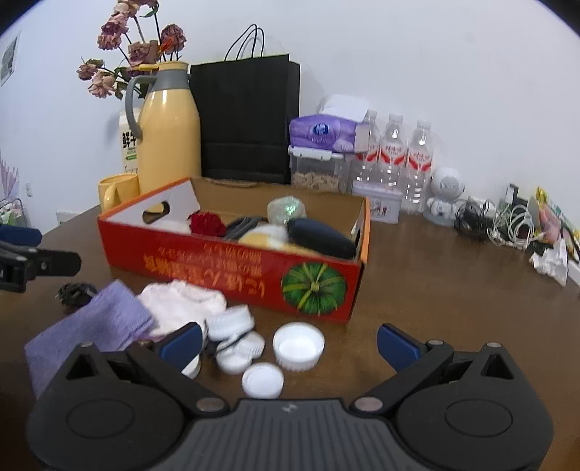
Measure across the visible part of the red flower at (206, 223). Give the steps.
Real span ≈ 4.9 cm
Opposite edges: (189, 221), (225, 226)
Apparent span = √((225 - 189)² + (226 - 221)²) = 36 px
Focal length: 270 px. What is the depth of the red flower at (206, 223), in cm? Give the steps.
Distance from the camera = focal length · real span / apparent span = 270 · 4.9 / 36 = 36.8 cm
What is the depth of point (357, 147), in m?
0.465
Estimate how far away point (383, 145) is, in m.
0.537
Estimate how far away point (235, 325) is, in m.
0.212
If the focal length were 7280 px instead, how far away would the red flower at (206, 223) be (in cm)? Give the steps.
Distance from the camera = focal length · real span / apparent span = 7280 · 4.9 / 36 = 990.9 cm
